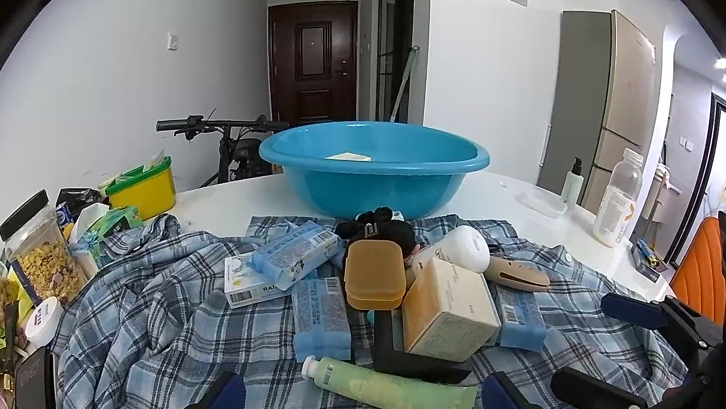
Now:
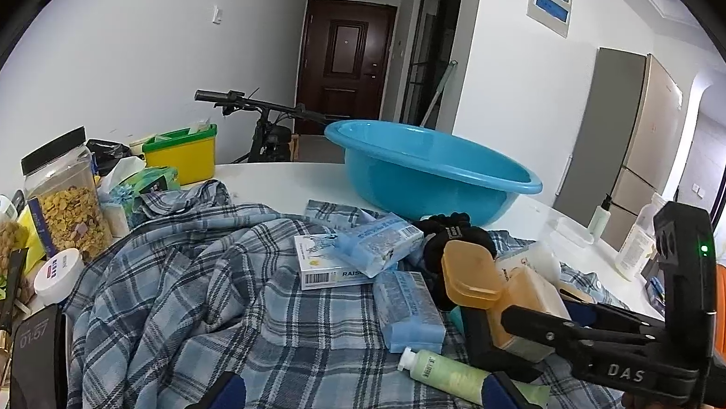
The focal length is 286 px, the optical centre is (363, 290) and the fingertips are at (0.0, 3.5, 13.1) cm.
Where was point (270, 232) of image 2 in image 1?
[204, 258]
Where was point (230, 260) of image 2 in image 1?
[165, 291]
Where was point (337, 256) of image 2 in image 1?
[256, 273]
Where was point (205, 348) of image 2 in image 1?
[144, 371]
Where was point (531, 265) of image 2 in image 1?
[444, 256]
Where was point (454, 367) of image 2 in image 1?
[354, 374]
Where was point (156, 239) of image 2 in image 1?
[112, 280]
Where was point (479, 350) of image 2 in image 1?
[383, 354]
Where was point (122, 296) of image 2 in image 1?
[89, 334]
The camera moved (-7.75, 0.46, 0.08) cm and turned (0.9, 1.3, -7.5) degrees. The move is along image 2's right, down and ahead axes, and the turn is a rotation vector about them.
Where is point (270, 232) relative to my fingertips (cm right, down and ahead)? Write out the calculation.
Same point in image 1: (204, 258)
Lens distortion: too large to triangulate
Depth by eye ≈ 26.2 cm
Right of the camera ≈ -9.0 cm
Down from the camera ≈ -5.6 cm
Offset = (right, down, depth) - fingertips = (-9.0, -5.6, 26.2) - (0.0, 3.5, 13.1) = (-9.0, -9.1, 13.1) cm
Would the fingertips close on that exact spot? no
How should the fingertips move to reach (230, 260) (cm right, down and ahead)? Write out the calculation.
Same point in image 1: (165, 291)
Lens distortion: too large to triangulate
Depth by eye ≈ 20.8 cm
Right of the camera ≈ -10.5 cm
Down from the camera ≈ -2.4 cm
Offset = (right, down, depth) - fingertips = (-10.5, -2.4, 20.8) - (0.0, 3.5, 13.1) = (-10.5, -5.9, 7.7) cm
Would the fingertips close on that exact spot? no
